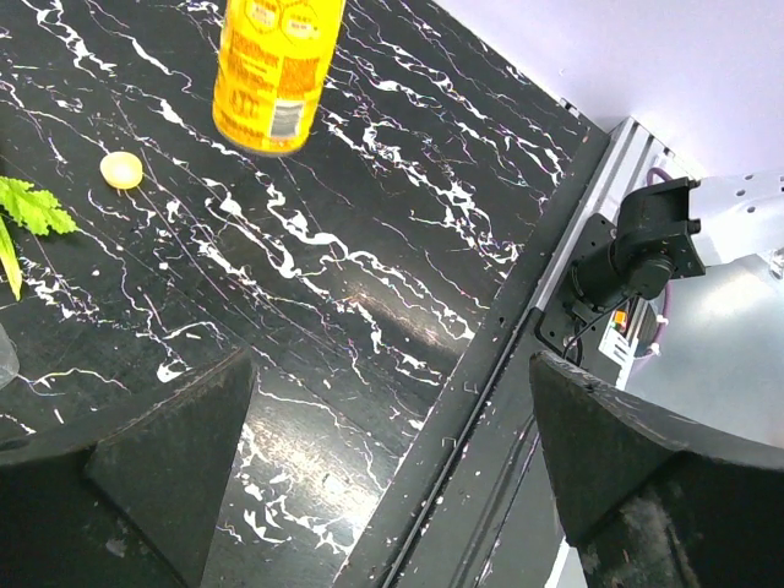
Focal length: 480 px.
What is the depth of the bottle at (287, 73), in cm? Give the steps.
Actual span ≈ 6.6 cm
Endpoints: (219, 61), (324, 81)
Span in the image = √((324 - 219)² + (81 - 61)²) = 107 px
Distance from the camera = focal length × actual span / span in the image = 480 × 6.6 / 107 = 29.6 cm
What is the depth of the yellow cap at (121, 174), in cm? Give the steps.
Actual span ≈ 3.0 cm
Endpoints: (121, 152), (121, 188)
Span in the image = 188 - 152 = 36 px
Distance from the camera = focal length × actual span / span in the image = 480 × 3.0 / 36 = 40.0 cm
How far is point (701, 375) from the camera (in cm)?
55.7
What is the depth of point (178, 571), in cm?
10.0
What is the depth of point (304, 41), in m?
0.280
